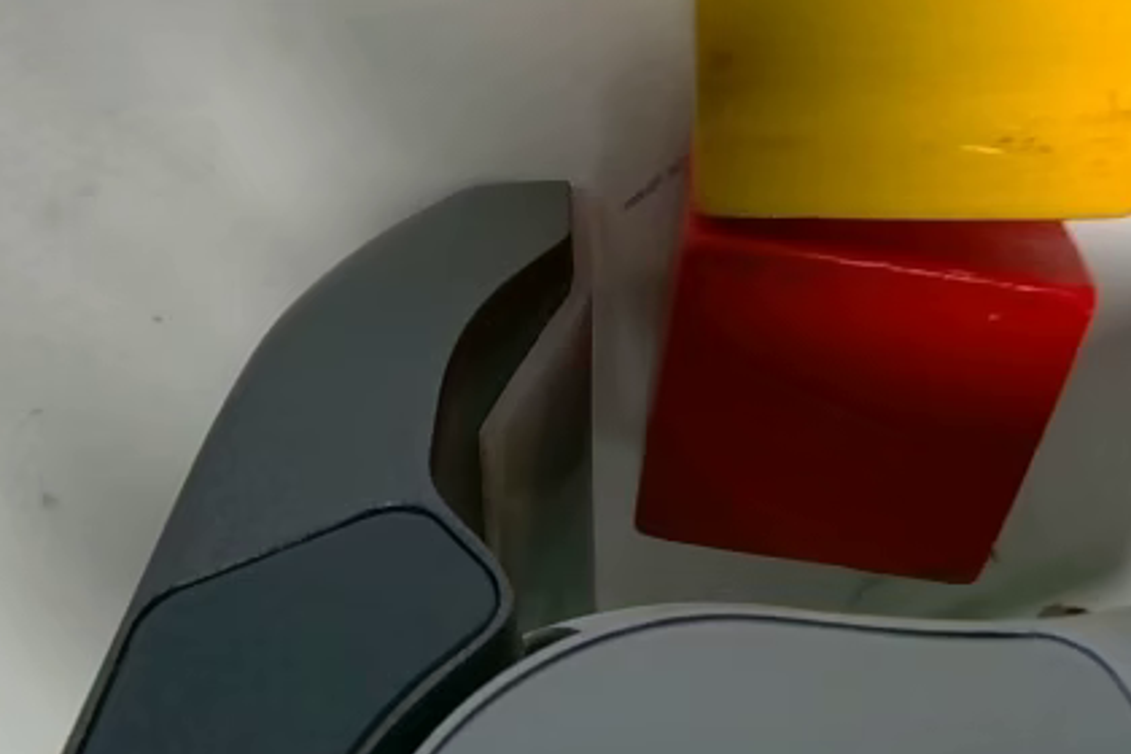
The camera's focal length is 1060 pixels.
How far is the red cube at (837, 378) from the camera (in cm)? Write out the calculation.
Physical size ~ 4.0 cm
Opposite edges: (659, 350), (1050, 412)
Size in the image = sqrt((1050 - 659)**2 + (412 - 350)**2) = 396 px
Distance from the camera = focal length * physical size / size in the image = 1060 * 4.0 / 396 = 10.7 cm
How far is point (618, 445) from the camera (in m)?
0.155
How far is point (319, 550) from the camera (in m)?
0.074
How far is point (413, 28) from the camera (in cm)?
13.0
